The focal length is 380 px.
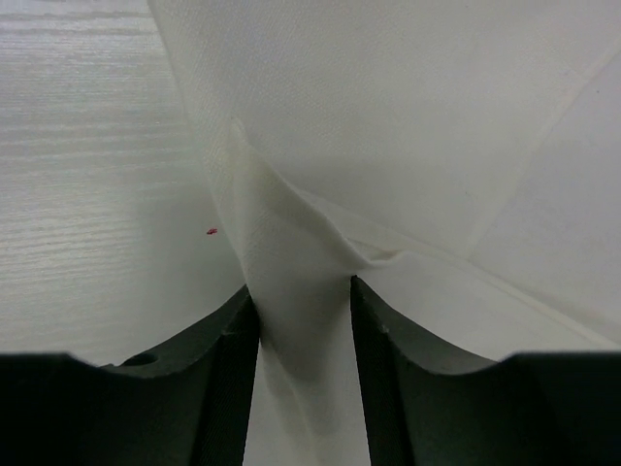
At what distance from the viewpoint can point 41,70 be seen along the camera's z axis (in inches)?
4.38

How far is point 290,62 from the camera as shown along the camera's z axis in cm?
13.1

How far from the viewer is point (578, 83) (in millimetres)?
170

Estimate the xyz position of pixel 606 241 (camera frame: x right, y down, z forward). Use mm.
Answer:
(162, 4, 204)

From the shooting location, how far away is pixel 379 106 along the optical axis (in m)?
0.145

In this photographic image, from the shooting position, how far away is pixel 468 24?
14.6 centimetres

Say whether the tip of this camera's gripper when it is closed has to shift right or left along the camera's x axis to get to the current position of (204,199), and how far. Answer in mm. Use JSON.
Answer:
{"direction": "left", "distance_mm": 35}

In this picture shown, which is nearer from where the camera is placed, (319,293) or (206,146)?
(206,146)

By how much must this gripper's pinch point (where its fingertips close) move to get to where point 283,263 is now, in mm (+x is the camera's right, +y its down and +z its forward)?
(-8, -9, -2)

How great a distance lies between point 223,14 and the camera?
122 mm

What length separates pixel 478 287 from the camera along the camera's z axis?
0.601 ft

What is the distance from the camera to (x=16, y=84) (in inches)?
4.35

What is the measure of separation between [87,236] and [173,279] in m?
0.032

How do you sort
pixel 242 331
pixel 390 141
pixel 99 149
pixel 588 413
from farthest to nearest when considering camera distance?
pixel 390 141 > pixel 99 149 > pixel 242 331 > pixel 588 413

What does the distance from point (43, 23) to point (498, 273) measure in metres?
0.202

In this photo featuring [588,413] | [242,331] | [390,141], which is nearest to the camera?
[588,413]

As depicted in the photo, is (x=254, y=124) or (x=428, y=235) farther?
(x=428, y=235)

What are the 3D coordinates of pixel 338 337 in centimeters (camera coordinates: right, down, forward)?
(1.3, 4.5, 16.4)

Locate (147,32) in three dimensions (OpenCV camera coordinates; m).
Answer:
(-0.050, -0.063, 0.117)

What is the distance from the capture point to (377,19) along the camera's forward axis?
5.34 inches

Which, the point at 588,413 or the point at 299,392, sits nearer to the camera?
the point at 588,413

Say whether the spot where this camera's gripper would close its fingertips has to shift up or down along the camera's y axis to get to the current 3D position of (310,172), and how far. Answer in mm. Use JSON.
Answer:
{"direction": "up", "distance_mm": 44}

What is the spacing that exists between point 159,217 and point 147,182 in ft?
0.042

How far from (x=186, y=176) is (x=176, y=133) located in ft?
0.048

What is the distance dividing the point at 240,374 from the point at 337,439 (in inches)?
4.59

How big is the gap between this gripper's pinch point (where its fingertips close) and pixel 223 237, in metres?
0.036
